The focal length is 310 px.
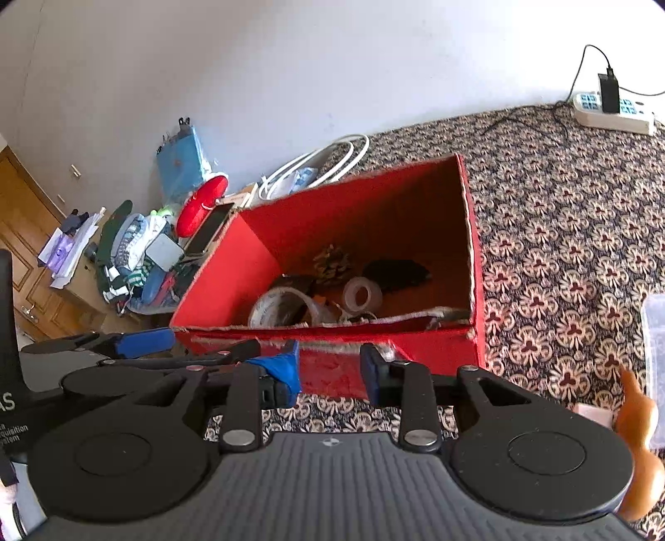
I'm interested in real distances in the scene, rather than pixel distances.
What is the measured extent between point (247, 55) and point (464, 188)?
65.9 centimetres

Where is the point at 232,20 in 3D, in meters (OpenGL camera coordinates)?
(-0.236, 0.589, -0.520)

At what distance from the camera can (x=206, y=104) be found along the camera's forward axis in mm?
729

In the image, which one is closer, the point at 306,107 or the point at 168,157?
the point at 306,107

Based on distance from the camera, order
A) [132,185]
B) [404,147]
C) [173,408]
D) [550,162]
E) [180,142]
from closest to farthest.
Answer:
[173,408] < [550,162] < [404,147] < [180,142] < [132,185]

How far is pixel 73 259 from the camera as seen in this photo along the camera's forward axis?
82.4 cm

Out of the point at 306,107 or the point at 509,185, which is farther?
the point at 306,107

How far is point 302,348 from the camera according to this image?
20.3 centimetres

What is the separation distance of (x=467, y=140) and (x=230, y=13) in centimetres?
60.4

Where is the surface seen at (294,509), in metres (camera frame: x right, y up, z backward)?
(-0.006, -0.037, -0.038)

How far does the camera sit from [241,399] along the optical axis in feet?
0.23

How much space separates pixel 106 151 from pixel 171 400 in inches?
56.14

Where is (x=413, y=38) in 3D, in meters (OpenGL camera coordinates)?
(0.158, 0.460, -0.470)

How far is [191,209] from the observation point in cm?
73.3

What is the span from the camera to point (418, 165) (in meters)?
0.28

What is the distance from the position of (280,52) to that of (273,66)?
43 mm

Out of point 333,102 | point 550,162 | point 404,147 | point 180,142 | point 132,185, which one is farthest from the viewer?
point 132,185

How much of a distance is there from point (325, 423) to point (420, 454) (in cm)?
26.6

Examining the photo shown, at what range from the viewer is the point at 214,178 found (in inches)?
30.14

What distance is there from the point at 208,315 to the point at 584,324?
15.75 inches

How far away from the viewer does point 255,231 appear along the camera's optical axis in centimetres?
41.6

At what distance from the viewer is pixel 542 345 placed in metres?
0.23

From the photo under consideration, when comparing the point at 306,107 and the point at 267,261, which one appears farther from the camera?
the point at 306,107
